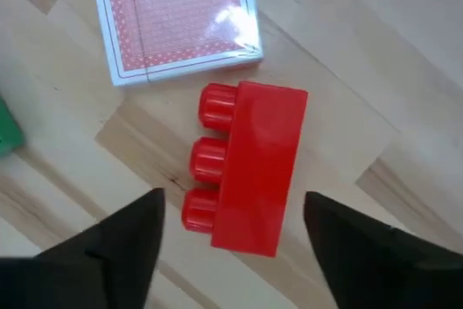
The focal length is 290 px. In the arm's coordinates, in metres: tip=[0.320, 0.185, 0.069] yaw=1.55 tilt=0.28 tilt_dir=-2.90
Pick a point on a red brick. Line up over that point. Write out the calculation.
Red brick: pixel (248, 169)
Spot straight below the gripper: (234, 177)
Error right in the picture ≈ 0.007 m
Error up in the picture ≈ 0.005 m
Picture right, in the arm's axes = (cos(yaw), sin(yaw)) = (cos(1.55), sin(1.55)) = (0.021, 1.000)
Picture up, in the arm's axes = (-sin(yaw), cos(yaw)) = (-1.000, 0.021)
Move = error right × picture right + error up × picture up = 0.007 × (0.021, 1.000) + 0.005 × (-1.000, 0.021) = (-0.005, 0.007) m
Target = tip + move = (0.320, 0.185) + (-0.005, 0.007) = (0.315, 0.192) m
Length of the move = √((-0.005)² + 0.007²) = 0.009 m
Lined up to begin with (within 0.02 m)? 0.009 < 0.02, so yes
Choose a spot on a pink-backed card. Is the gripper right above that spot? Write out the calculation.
Pink-backed card: pixel (178, 33)
Spot straight below the gripper: (234, 177)
Error right in the picture ≈ -0.034 m
Error up in the picture ≈ 0.081 m
Picture right, in the arm's axes = (cos(yaw), sin(yaw)) = (cos(1.55), sin(1.55)) = (0.021, 1.000)
Picture up, in the arm's axes = (-sin(yaw), cos(yaw)) = (-1.000, 0.021)
Move = error right × picture right + error up × picture up = -0.034 × (0.021, 1.000) + 0.081 × (-1.000, 0.021) = (-0.082, -0.032) m
Target = tip + move = (0.320, 0.185) + (-0.082, -0.032) = (0.238, 0.153) m
Length of the move = √((-0.082)² + (-0.032)²) = 0.088 m
Lined up (within 0.02 m)? 0.088 ≥ 0.02, so no
